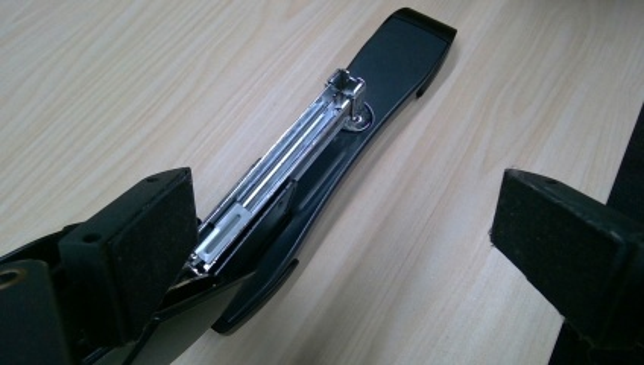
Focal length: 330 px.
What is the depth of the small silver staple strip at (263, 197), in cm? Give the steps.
Physical size ≈ 12.0 cm
Endpoints: (196, 273), (364, 84)
Apparent size = √((364 − 196)² + (273 − 84)²) = 253 px
Distance = focal length × physical size ÷ apparent size = 330 × 12.0 ÷ 253 = 15.7 cm
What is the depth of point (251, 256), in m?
0.157
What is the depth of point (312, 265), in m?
0.179
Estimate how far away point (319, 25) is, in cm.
24.9
